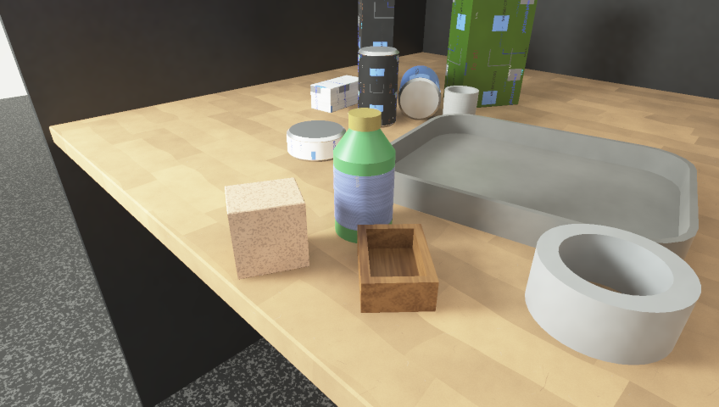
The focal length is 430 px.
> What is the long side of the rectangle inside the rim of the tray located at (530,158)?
32.1 cm
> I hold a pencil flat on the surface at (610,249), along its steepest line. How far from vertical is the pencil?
0 deg
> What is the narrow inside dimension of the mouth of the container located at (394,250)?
4.4 cm
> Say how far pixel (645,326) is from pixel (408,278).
15.9 cm
